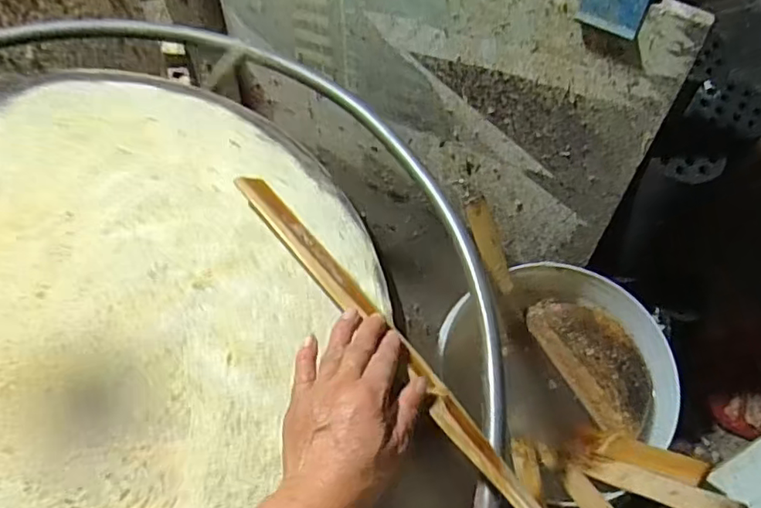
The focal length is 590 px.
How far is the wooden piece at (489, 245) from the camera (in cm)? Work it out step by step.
Opposite edges: (473, 198), (508, 295)
Actual size: about 12.3 cm
Size in the image = sqrt((508 - 473)^2 + (295 - 198)^2) = 103 px
Distance from the camera = focal length * actual size / size in the image = 590 * 12.3 / 103 = 70.5 cm
